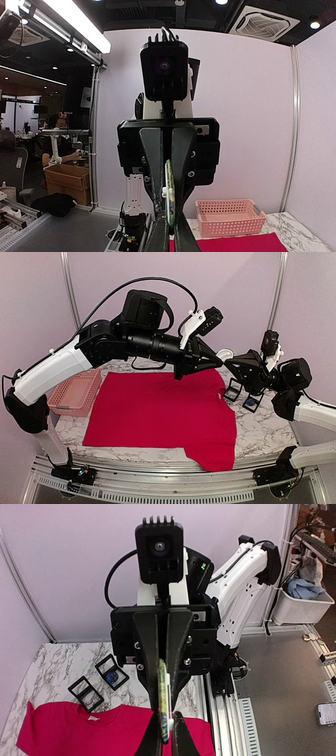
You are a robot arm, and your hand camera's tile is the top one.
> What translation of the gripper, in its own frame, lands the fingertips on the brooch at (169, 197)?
left 0.1 cm, then up 1.3 cm, then forward 0.4 cm
